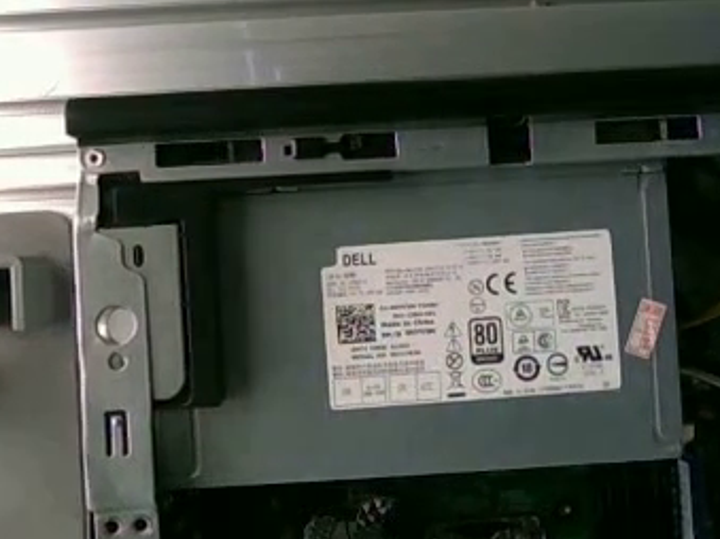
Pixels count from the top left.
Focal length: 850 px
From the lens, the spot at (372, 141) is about 212 mm away.
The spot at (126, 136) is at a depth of 206 mm.
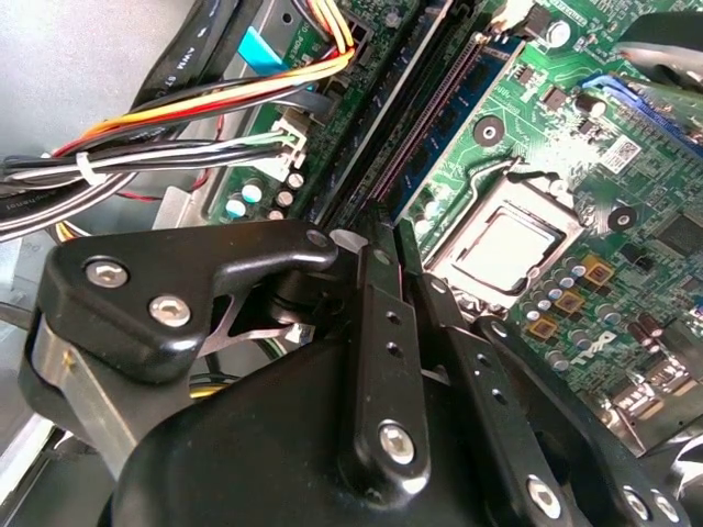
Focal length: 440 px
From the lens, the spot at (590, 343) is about 215 mm away.
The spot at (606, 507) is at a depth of 79 mm.
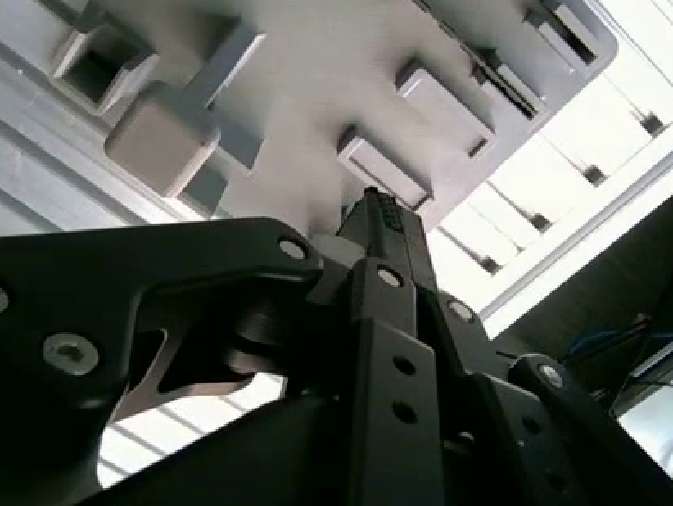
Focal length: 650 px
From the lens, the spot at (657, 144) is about 358 mm away.
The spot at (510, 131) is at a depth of 349 mm.
